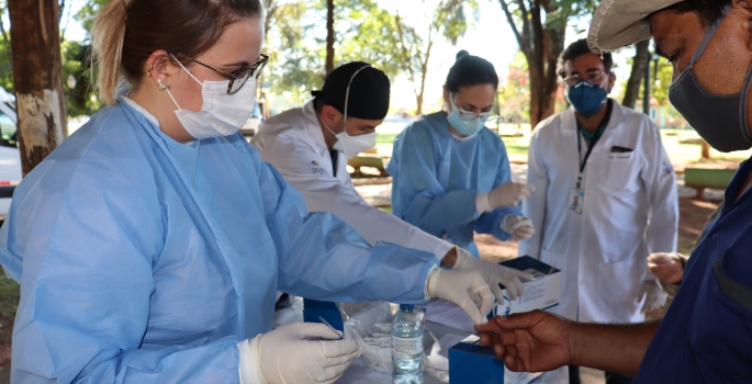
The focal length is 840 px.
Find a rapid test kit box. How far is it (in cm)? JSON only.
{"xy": [532, 288], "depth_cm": 167.0}
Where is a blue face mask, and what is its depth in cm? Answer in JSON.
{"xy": [466, 120], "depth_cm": 233.5}
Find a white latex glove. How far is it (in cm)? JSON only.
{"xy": [493, 274], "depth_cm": 164.9}
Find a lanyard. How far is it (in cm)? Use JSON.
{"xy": [592, 142], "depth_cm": 239.2}
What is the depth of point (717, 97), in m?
1.272
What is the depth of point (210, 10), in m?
1.374
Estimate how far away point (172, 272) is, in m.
1.328
